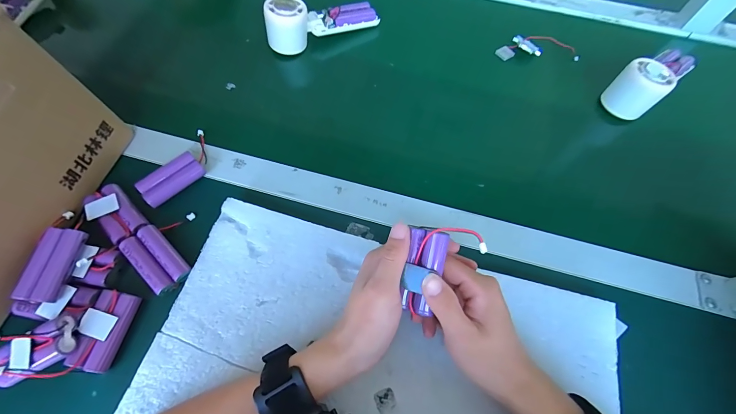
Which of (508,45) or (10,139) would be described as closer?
(10,139)

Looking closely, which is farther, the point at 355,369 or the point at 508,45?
the point at 508,45

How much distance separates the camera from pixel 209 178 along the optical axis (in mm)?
372

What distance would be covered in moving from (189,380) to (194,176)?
20.9 cm

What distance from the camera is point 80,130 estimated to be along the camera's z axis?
0.323 metres

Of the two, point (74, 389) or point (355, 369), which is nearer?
point (355, 369)

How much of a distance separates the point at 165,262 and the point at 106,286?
58 mm

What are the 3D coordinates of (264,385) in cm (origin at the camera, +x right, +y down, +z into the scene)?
(-7.2, 12.5, 22.5)

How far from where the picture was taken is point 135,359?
0.943ft

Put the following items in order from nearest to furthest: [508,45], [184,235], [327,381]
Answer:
[327,381] → [184,235] → [508,45]

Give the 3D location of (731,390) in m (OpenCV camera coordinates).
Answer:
(0.338, 0.171, 0.300)

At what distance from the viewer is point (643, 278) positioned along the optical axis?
1.121ft

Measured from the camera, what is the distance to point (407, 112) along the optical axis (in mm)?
526

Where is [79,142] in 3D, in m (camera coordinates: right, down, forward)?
(-0.291, -0.065, 0.325)

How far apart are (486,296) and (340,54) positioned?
426 millimetres

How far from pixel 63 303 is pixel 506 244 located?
1.429 ft

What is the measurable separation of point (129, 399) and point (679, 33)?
85.0 centimetres

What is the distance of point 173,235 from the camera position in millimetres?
343

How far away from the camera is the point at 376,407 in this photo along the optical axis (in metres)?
0.277

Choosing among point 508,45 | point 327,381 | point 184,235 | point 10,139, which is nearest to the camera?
point 327,381

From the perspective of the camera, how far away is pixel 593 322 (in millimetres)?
301

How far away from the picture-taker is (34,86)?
272 mm

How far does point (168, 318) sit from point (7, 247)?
0.150m
